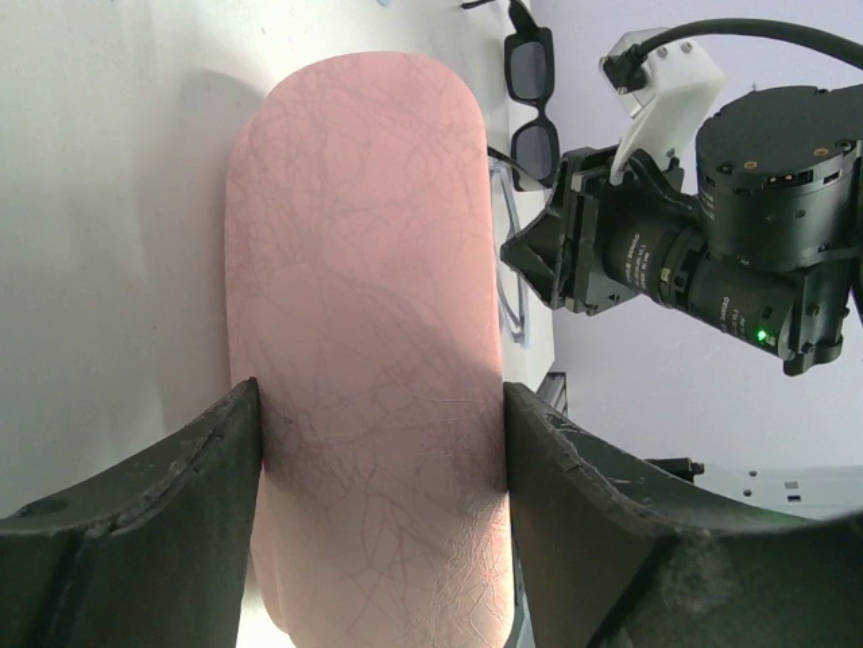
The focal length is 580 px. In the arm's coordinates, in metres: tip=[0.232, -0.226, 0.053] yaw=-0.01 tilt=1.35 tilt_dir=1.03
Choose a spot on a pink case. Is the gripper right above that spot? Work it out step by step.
Pink case: pixel (358, 192)
Going straight down, the gripper lands at: (224, 398)
Offset right in the image ≈ -0.023 m (as if seen from straight overhead; perspective puts the point's pixel right of the landing spot)
Offset up in the image ≈ 0.046 m
Image right, in the arm's axes = (cos(yaw), sin(yaw)) = (cos(-0.01), sin(-0.01)) = (1.000, -0.010)
Image up, in the arm's axes = (-sin(yaw), cos(yaw)) = (0.010, 1.000)
Move = offset right × image right + offset up × image up = -0.023 × (1.000, -0.010) + 0.046 × (0.010, 1.000) = (-0.023, 0.046) m
New position = tip + move = (0.232, -0.226) + (-0.023, 0.046) = (0.209, -0.180) m
Length of the move = √((-0.023)² + 0.046²) = 0.051 m
Lined up (within 0.02 m)? 0.051 ≥ 0.02, so no
